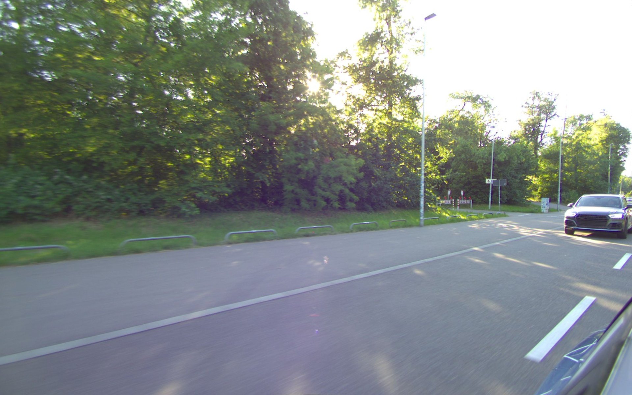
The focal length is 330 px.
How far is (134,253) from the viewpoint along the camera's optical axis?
322 inches

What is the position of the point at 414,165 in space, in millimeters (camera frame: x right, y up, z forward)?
(8170, 2200, 25979)

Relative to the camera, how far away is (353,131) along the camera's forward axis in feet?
72.9

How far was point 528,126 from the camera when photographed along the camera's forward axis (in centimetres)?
7114

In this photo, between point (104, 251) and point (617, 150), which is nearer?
point (104, 251)

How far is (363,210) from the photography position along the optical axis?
830 inches

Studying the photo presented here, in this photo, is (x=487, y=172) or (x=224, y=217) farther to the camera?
(x=487, y=172)

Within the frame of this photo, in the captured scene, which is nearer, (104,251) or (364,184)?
(104,251)

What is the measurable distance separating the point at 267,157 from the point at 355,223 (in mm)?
5269

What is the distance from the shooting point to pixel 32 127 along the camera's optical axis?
11750 mm

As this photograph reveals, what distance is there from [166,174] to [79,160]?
3.20 metres

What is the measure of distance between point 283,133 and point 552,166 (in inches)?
2116

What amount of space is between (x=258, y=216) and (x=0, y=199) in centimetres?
889

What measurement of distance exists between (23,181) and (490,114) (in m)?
42.6

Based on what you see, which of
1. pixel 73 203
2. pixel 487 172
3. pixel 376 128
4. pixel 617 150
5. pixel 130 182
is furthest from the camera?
pixel 617 150

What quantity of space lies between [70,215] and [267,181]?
7.85 meters

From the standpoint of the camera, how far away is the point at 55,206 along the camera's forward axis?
11.2 m

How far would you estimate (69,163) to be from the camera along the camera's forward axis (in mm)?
12180

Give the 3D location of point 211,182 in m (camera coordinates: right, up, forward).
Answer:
(-4.31, 0.45, 14.01)

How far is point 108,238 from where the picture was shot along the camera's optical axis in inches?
393

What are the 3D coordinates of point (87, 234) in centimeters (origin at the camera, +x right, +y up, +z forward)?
(-696, -120, 1013)

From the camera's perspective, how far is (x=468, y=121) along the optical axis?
3914 centimetres

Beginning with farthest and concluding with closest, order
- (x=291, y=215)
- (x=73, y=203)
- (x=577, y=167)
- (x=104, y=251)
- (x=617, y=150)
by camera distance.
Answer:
(x=617, y=150) > (x=577, y=167) > (x=291, y=215) > (x=73, y=203) > (x=104, y=251)
